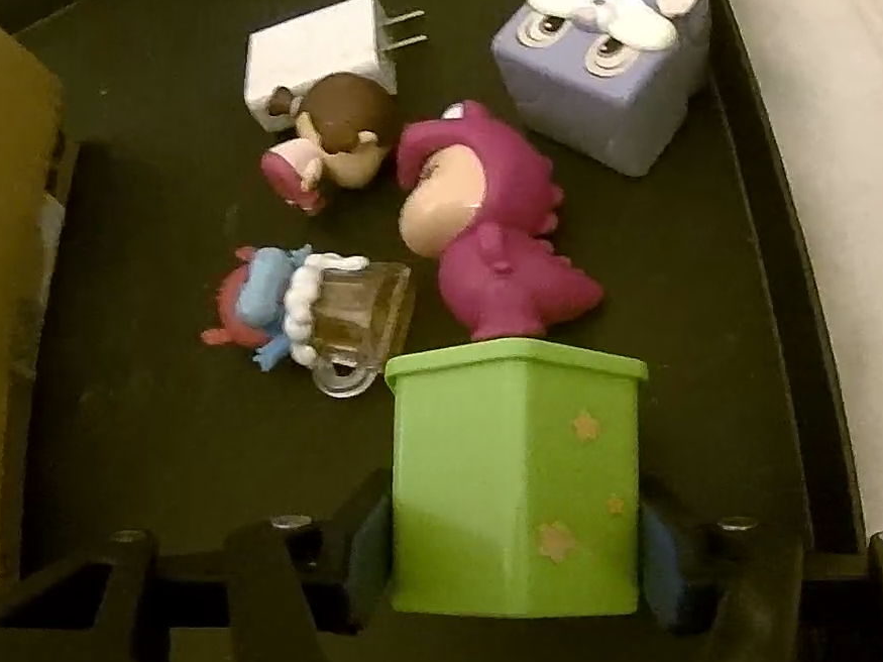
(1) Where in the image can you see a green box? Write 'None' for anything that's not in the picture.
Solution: (521, 481)
